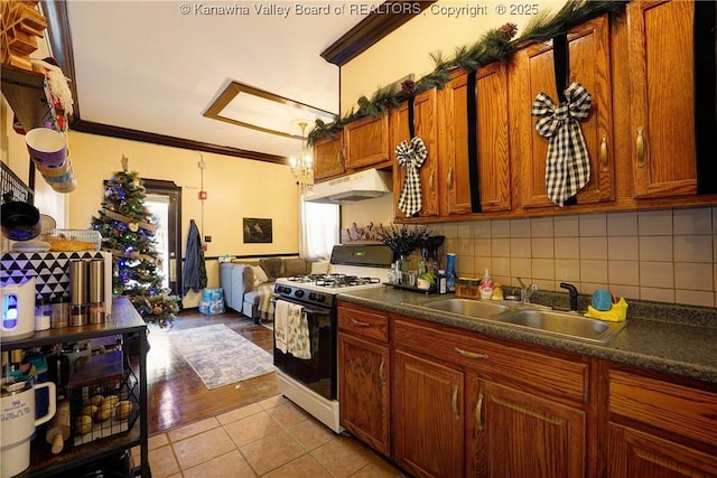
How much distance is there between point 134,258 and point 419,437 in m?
3.45

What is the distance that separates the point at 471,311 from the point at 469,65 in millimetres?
1369

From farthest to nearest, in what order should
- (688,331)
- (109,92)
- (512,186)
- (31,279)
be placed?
(109,92) > (512,186) > (688,331) > (31,279)

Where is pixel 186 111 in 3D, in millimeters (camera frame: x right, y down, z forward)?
(-2230, -1656, 4152)

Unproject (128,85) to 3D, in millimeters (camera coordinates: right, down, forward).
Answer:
(-2477, -1651, 3445)

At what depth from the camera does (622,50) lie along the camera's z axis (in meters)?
1.28

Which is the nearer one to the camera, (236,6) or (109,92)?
(236,6)

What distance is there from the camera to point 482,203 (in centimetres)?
173

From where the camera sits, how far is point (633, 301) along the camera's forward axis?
1.45 m

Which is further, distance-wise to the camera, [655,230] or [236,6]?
[236,6]

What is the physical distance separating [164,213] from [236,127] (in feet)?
6.28

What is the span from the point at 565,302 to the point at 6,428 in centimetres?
216

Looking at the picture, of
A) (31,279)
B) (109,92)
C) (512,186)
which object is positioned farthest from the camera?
(109,92)

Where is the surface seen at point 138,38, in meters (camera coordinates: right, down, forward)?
(-1.84, -1.68, 2.68)

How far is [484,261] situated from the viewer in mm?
2041

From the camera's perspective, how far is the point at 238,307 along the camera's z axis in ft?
16.7

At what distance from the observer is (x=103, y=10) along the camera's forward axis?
7.71 feet

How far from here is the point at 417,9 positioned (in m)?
2.31

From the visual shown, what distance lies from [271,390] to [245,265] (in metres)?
2.74

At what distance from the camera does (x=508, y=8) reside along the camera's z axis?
72.7 inches

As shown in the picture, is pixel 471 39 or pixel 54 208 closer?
pixel 471 39

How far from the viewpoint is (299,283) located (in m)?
2.43

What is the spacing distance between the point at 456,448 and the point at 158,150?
5.67 metres
